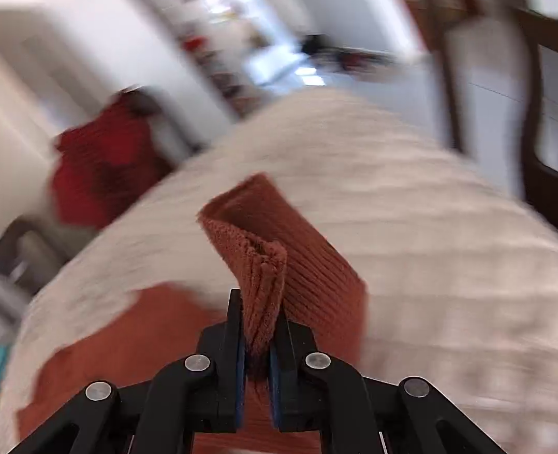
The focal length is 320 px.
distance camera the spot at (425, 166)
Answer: 9.4 in
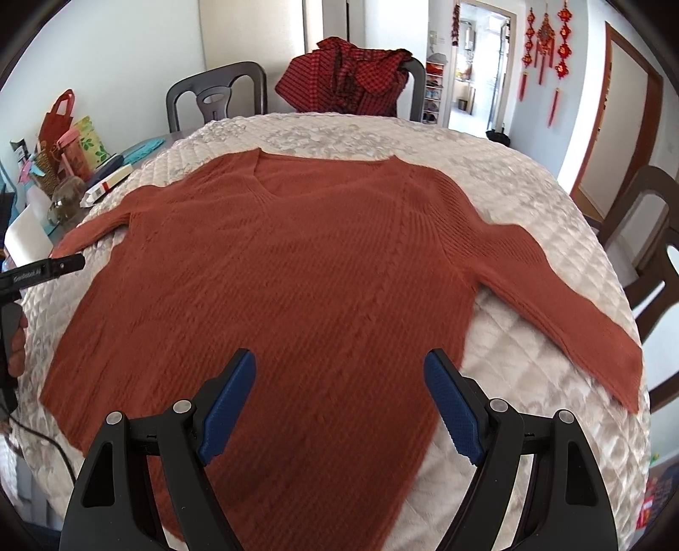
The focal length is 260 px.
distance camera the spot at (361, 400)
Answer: 4.8 in
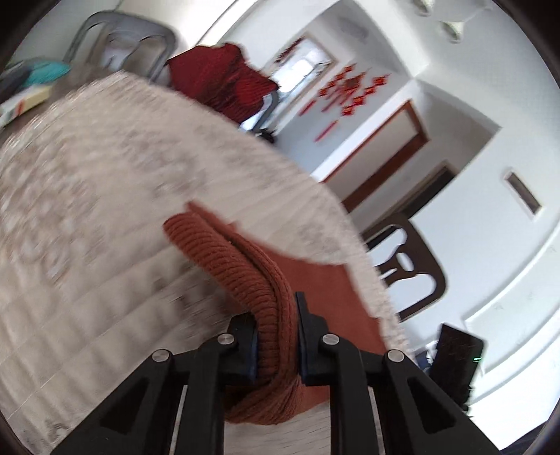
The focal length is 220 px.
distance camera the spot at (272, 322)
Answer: 3.5 in
